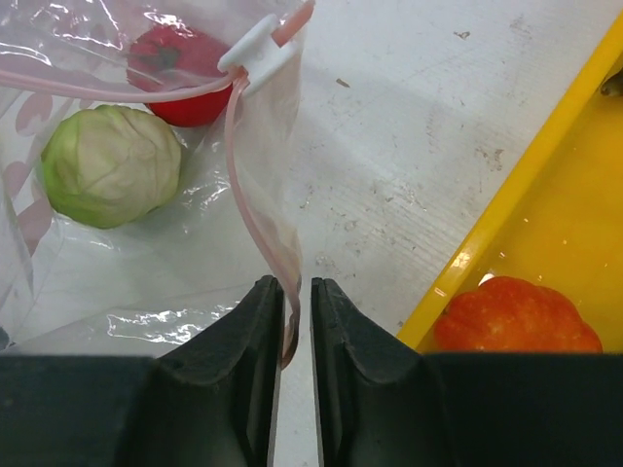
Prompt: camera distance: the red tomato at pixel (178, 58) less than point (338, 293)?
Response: no

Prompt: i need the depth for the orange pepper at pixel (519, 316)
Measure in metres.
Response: approx. 0.203m

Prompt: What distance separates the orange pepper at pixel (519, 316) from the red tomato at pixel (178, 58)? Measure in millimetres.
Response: approx. 275mm

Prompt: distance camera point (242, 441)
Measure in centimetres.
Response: approx. 8.3cm

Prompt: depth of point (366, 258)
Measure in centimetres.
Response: approx. 29.7cm

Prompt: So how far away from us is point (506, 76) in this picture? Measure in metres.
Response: approx. 0.291m

